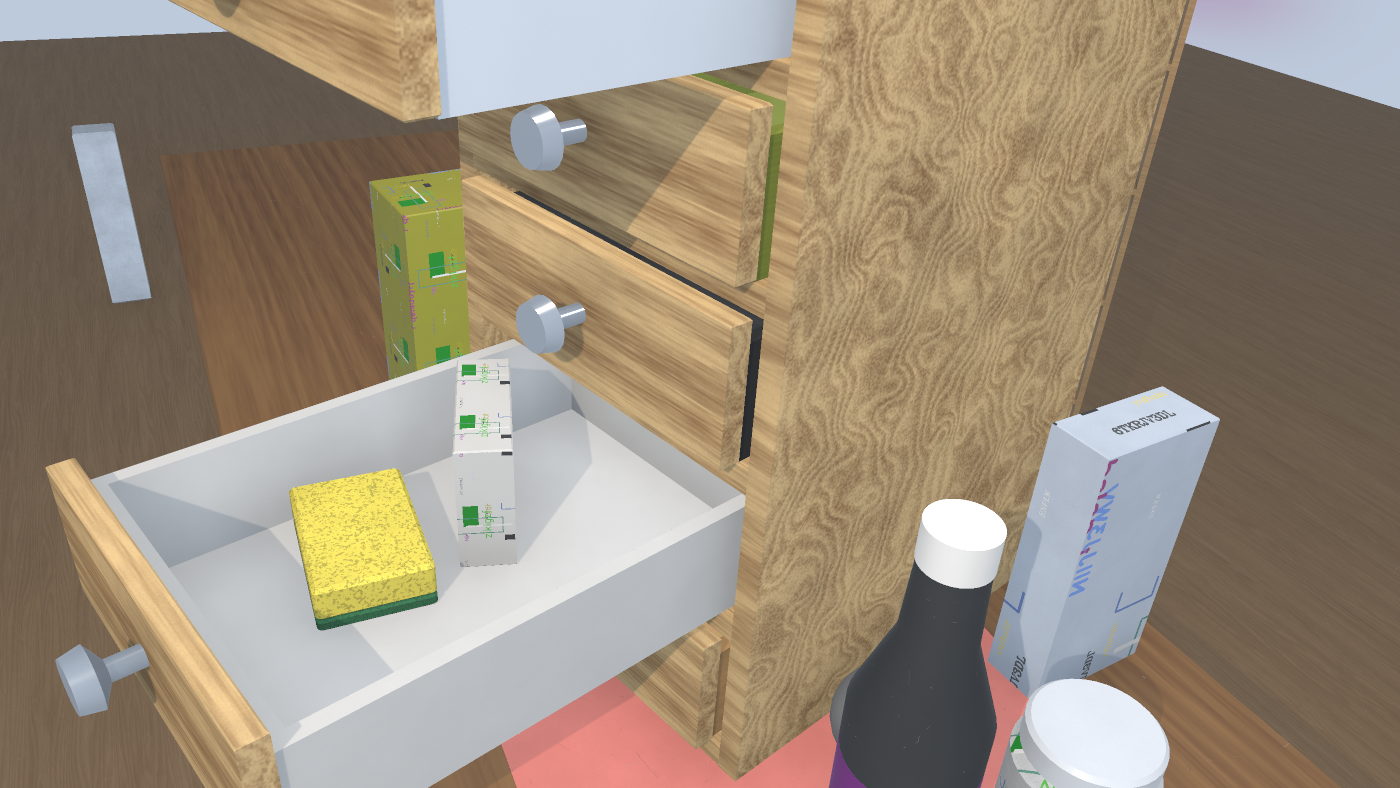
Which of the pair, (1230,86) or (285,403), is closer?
(285,403)

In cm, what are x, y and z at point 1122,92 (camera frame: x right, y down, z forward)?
(21.0, -15.0, 53.6)

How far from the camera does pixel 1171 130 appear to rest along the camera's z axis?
13.431 ft

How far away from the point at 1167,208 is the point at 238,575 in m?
3.35

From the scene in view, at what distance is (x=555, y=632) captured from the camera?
0.44 meters

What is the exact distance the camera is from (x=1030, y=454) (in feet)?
2.14

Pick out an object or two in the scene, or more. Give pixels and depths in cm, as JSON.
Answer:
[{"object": "bottle", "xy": [929, 666], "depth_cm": 40.0}]

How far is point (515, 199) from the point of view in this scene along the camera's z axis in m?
0.54

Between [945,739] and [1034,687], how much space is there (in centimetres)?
24.0

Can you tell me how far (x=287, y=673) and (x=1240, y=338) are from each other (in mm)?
2609

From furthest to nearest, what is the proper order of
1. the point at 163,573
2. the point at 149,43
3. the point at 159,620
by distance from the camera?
the point at 149,43
the point at 163,573
the point at 159,620

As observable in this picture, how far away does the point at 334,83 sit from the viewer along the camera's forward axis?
1.056 feet

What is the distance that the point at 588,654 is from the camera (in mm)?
466

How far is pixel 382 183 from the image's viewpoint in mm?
727

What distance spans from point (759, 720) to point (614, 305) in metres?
0.23

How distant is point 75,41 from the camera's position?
4224 mm

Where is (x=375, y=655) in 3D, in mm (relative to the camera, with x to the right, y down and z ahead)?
(-145, 117, 484)

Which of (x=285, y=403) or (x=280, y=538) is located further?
(x=285, y=403)
